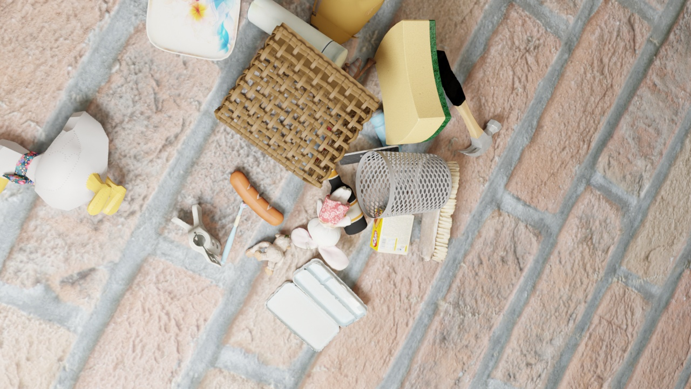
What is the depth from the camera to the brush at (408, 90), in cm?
111.7
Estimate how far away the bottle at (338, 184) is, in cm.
120.9
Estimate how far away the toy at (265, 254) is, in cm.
118.1
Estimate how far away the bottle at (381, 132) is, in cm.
122.6
